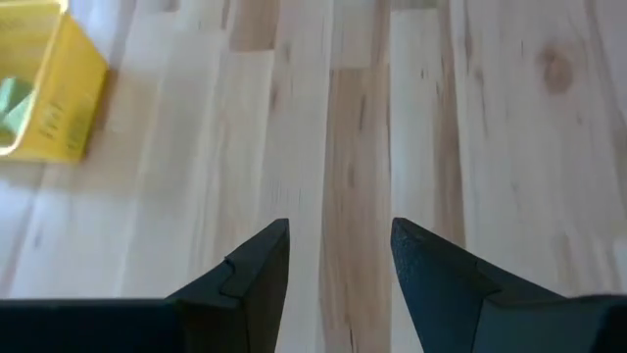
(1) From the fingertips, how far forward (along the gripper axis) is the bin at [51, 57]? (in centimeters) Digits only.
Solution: 12.6
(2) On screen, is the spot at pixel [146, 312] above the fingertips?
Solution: no
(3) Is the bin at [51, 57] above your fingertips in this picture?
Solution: yes
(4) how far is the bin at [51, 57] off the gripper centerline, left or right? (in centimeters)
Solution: left: 18.6
